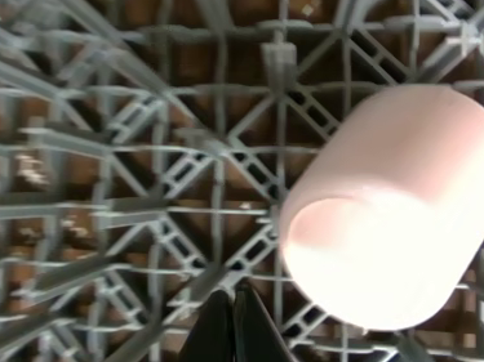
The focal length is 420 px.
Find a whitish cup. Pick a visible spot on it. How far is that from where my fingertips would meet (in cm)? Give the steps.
Where the fingertips would meet: at (223, 325), depth ≈ 9.5 cm
Whitish cup: at (403, 205), depth ≈ 14.3 cm
Forward = object depth - fingertip depth = 14.3 - 9.5 = 4.8 cm
Right of the fingertips ≈ 6.1 cm
Down from the fingertips ≈ -2.3 cm
Total distance = sqrt(forward^2 + right^2 + down^2) = sqrt(4.8^2 + 6.1^2 + (-2.3)^2) = 8.1 cm
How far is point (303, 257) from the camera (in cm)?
16.6
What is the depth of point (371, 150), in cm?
15.9
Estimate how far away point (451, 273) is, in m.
0.15
